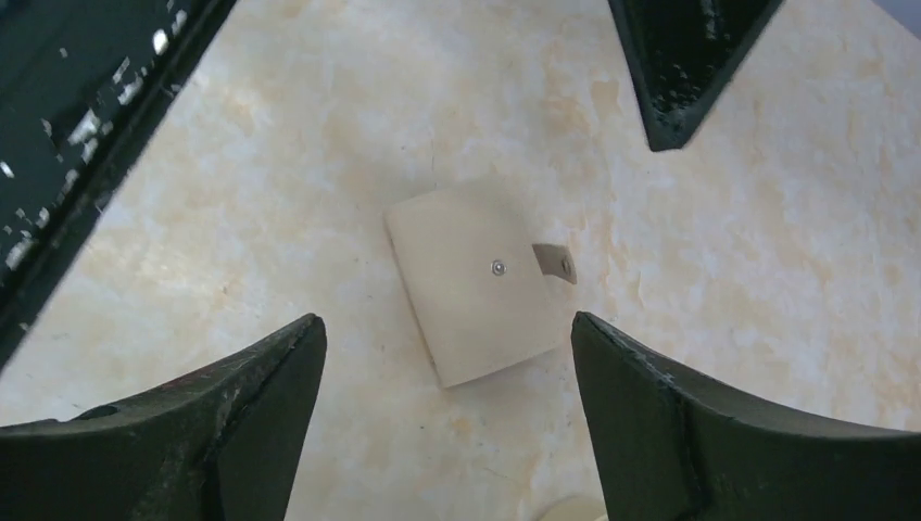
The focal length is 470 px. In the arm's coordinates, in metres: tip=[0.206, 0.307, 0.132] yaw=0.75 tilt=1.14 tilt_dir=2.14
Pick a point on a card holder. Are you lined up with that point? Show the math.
Card holder: at (478, 282)
Going straight down, the gripper lands at: (369, 349)
Gap right in the picture ≈ 0.061 m
Gap up in the picture ≈ 0.040 m
Picture right, in the arm's axes = (cos(yaw), sin(yaw)) = (cos(0.75), sin(0.75)) = (0.732, 0.682)
Picture up, in the arm's axes = (-sin(yaw), cos(yaw)) = (-0.682, 0.732)
Move = gap right × picture right + gap up × picture up = 0.061 × (0.732, 0.682) + 0.040 × (-0.682, 0.732) = (0.017, 0.071) m
Goal = tip + move = (0.206, 0.307) + (0.017, 0.071) = (0.223, 0.378) m
Distance to move = √(0.017² + 0.071²) = 0.073 m
Lined up (within 0.02 m)? 0.073 ≥ 0.02, so no
